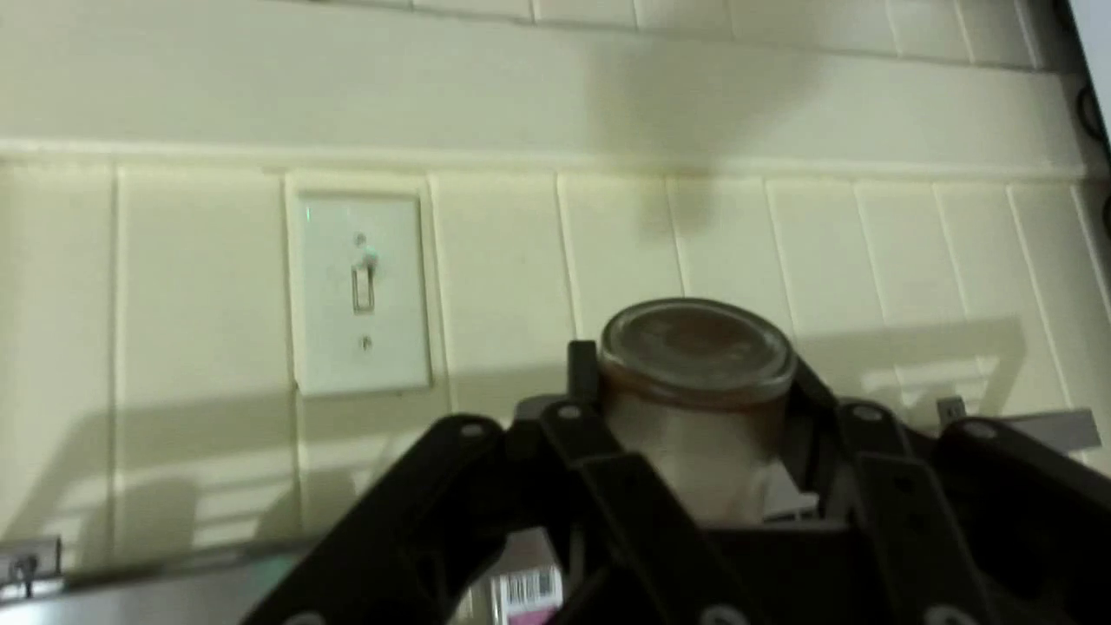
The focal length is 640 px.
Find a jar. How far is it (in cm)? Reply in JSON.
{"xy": [696, 358], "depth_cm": 14.8}
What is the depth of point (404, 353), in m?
0.378
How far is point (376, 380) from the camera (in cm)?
36.8
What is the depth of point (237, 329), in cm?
35.2
